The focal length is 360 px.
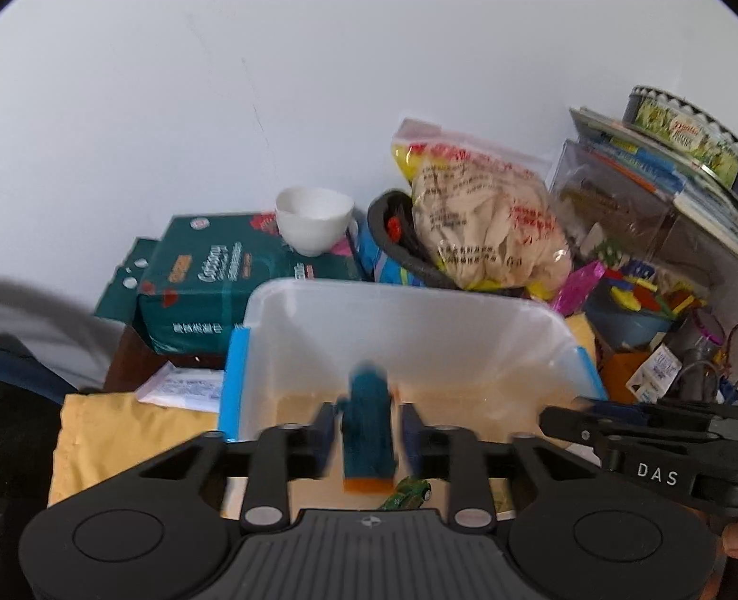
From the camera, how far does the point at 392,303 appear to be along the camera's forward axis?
0.282m

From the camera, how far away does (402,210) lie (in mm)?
461

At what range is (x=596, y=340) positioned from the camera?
0.504m

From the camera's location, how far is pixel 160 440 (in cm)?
26.5

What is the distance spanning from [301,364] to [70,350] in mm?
667

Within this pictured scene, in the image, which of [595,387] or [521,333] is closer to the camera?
[595,387]

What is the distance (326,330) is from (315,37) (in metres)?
0.379

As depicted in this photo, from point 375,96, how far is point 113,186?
16.19 inches

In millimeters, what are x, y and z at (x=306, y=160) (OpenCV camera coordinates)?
(-89, -202, 480)

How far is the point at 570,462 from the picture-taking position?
74 millimetres

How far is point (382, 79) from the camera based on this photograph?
421mm

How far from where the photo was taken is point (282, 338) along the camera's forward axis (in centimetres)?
27.5

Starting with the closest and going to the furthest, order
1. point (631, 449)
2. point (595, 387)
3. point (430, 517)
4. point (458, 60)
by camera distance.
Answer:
point (430, 517) < point (631, 449) < point (595, 387) < point (458, 60)

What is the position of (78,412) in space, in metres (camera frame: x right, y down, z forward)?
(-0.285, 0.102, 0.248)

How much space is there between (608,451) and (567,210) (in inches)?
19.75

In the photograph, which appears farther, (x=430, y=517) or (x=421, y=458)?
(x=421, y=458)

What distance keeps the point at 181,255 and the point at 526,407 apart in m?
0.432

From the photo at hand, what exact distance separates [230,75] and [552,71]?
1.574 feet

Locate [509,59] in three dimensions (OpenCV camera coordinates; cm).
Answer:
(21.0, -36.7, 41.5)

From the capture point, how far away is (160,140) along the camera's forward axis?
0.405 meters

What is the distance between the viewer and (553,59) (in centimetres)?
41.4

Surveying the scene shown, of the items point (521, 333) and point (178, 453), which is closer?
point (178, 453)

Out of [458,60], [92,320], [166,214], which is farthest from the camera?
[92,320]
